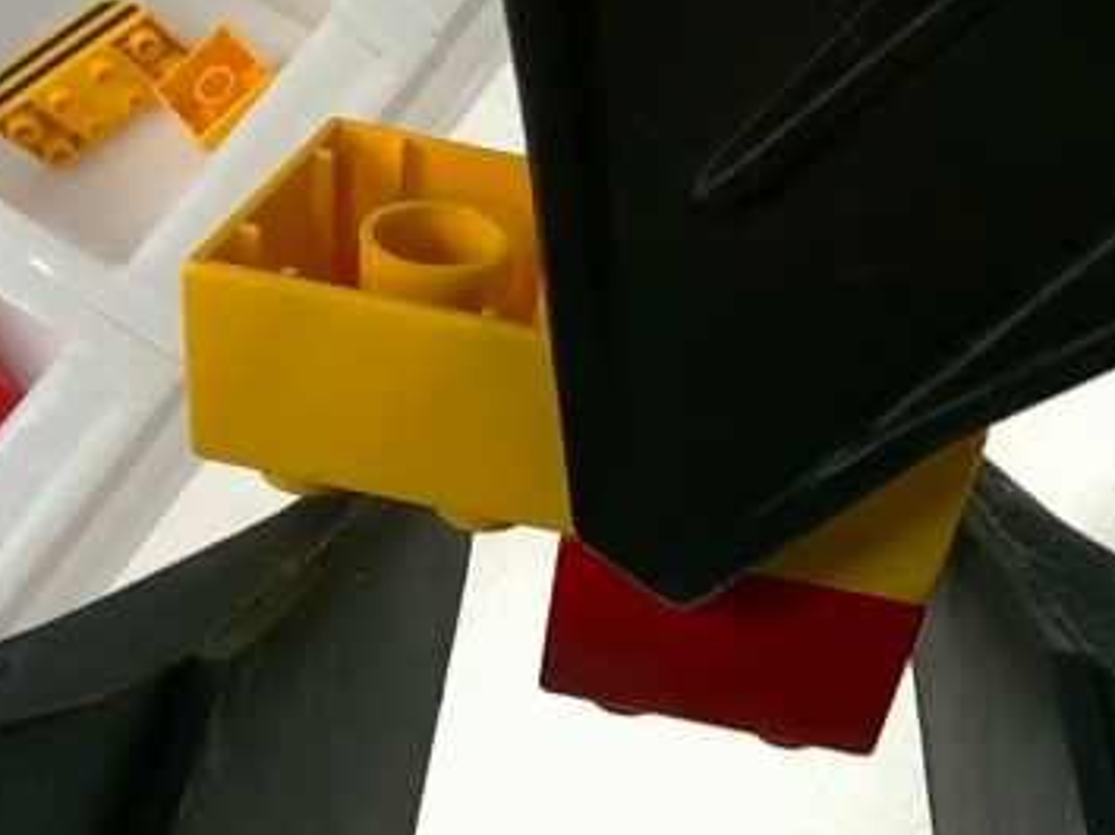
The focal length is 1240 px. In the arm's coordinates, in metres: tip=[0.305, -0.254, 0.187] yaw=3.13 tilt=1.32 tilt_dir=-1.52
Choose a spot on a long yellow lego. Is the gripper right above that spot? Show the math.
Long yellow lego: at (366, 307)
Spot straight below the gripper: (675, 448)
Error right in the image ≈ -0.008 m
Error up in the image ≈ -0.007 m (as if seen from straight overhead; perspective puts the point's pixel above the landing spot)
Image right, in the arm's axes = (cos(yaw), sin(yaw)) = (cos(3.13), sin(3.13)) = (-1.000, 0.012)
Image up, in the arm's axes = (-sin(yaw), cos(yaw)) = (-0.012, -1.000)
Move = error right × image right + error up × image up = -0.008 × (-1.000, 0.012) + (-0.007) × (-0.012, -1.000) = (0.008, 0.007) m
Target = tip + move = (0.305, -0.254) + (0.008, 0.007) = (0.313, -0.247) m
Distance to move = √(0.008² + 0.007²) = 0.011 m
Lined up (within 0.02 m)? 0.011 < 0.02, so yes
